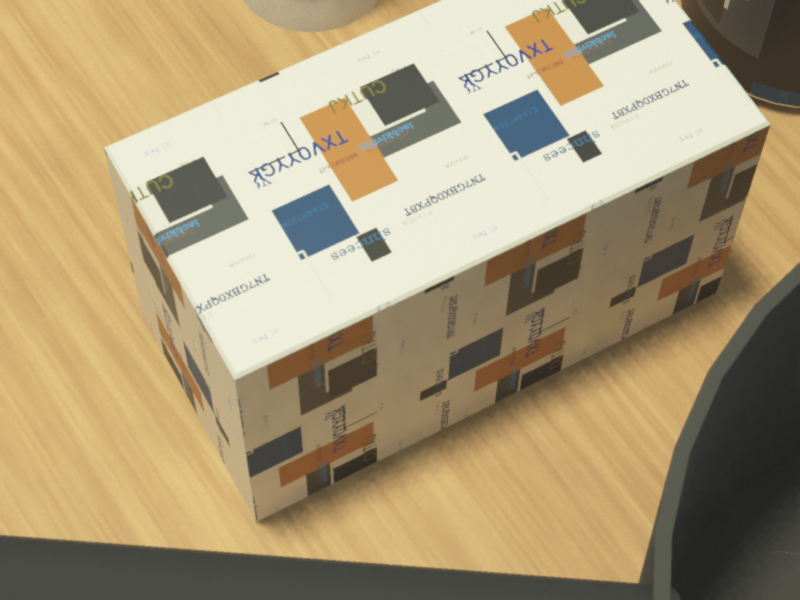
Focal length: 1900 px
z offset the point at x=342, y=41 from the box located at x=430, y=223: 4.8 in
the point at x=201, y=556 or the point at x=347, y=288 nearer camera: the point at x=201, y=556
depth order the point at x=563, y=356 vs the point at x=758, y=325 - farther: the point at x=563, y=356
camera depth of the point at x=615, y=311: 18.6 in
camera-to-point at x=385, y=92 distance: 17.0 in
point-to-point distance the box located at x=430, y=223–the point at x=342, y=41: 5.4 in
